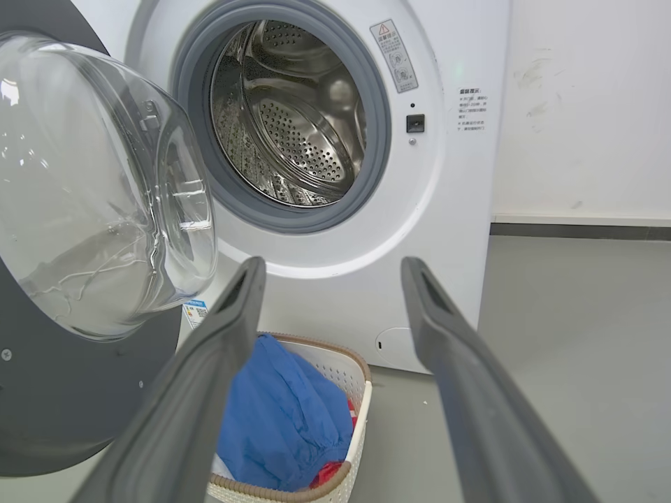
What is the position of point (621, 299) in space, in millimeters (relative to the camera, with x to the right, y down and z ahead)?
(654, 110, 790)

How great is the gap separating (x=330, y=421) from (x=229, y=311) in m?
0.478

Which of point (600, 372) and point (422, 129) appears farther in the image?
point (600, 372)

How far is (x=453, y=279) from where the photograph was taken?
518 mm

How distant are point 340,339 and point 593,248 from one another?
794 millimetres

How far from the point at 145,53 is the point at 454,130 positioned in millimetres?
453

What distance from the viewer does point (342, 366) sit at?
57.8 centimetres

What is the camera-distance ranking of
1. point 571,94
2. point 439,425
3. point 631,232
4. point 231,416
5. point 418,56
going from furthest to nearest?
point 631,232, point 571,94, point 439,425, point 231,416, point 418,56

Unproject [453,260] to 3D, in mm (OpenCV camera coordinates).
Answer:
(168, 13, 500)

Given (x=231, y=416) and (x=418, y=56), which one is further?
(x=231, y=416)

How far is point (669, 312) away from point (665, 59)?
0.566 meters

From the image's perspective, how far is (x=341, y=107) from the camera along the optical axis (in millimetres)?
813

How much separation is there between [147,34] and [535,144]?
91.8 centimetres

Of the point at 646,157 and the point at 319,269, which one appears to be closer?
the point at 319,269

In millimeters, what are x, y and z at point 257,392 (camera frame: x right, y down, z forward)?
(-122, 218, 535)

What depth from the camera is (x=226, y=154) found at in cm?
62.5

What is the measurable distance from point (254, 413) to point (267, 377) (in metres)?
0.057

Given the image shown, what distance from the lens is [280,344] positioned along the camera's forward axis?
60.5 cm

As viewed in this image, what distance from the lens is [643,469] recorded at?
0.497 metres

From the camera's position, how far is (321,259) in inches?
23.21

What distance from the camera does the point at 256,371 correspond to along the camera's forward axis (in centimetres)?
55.6

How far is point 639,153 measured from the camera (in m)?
0.862

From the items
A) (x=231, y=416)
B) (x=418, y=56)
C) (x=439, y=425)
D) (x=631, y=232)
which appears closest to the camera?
(x=418, y=56)
